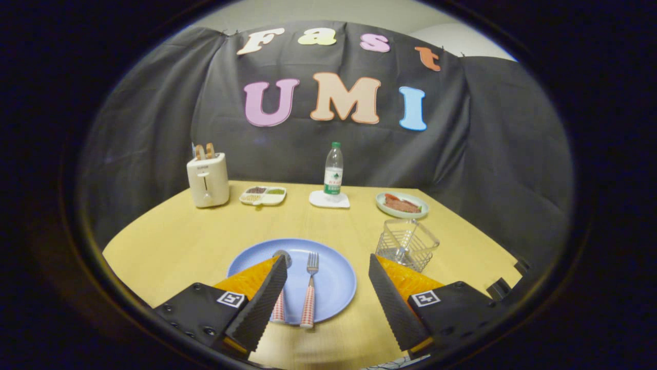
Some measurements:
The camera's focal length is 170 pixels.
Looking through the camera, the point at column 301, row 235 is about 38.9 cm away.
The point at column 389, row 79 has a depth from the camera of 67.6 cm.
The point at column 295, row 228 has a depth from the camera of 41.4 cm.
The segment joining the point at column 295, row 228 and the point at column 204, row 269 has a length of 25.7 cm.
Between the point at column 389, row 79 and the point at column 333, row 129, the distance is 46.8 cm.
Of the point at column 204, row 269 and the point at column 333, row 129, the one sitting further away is the point at column 333, row 129.
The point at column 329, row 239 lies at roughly 38.4 cm from the camera.
